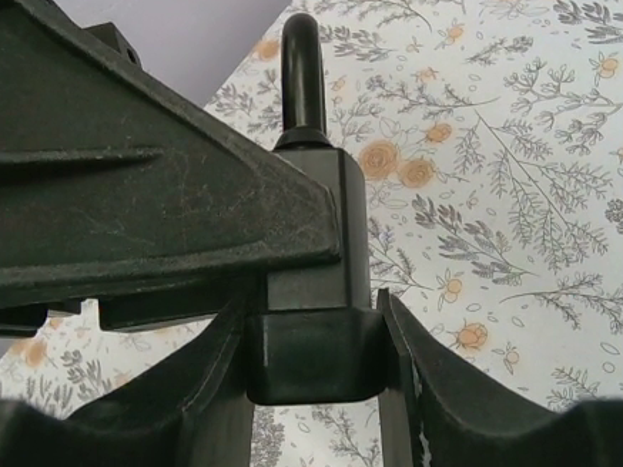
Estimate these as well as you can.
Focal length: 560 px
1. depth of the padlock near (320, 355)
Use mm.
106 mm
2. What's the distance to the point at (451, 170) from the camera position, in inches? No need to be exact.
17 in
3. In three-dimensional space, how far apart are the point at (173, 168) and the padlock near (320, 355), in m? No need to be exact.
0.04 m
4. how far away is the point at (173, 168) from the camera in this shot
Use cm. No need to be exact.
10 cm
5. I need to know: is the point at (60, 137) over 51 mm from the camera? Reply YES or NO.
YES
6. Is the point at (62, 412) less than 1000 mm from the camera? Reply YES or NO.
YES
